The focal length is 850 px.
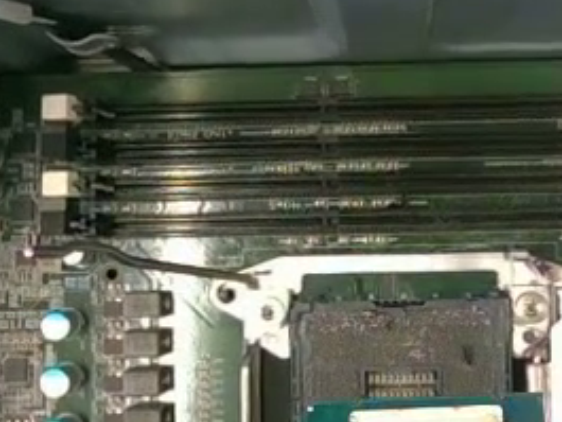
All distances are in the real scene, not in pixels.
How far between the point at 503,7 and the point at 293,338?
0.10 m

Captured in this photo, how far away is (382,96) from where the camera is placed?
9.06 inches

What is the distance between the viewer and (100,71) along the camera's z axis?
24.2 cm

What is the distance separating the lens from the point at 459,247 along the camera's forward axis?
8.84 inches

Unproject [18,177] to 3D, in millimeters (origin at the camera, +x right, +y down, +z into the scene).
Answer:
(-73, -10, 244)

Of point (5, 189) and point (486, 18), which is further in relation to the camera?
point (5, 189)

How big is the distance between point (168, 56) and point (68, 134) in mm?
35

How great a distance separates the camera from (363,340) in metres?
0.22

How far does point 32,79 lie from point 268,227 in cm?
8.0

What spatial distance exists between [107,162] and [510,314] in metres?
0.12

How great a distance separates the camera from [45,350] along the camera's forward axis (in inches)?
9.40

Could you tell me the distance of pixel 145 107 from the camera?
0.781 ft

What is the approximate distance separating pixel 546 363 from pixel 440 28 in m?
0.09

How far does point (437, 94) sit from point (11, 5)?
0.358 ft

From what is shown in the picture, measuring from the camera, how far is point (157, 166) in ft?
0.78

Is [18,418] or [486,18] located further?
[18,418]

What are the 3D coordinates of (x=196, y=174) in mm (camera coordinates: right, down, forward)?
(-23, -10, 236)

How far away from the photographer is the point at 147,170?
0.776 ft

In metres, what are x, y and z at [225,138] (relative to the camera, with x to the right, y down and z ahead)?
(-0.015, -0.020, 0.235)

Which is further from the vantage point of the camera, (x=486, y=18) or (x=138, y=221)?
(x=138, y=221)

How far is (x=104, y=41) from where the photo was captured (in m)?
0.22
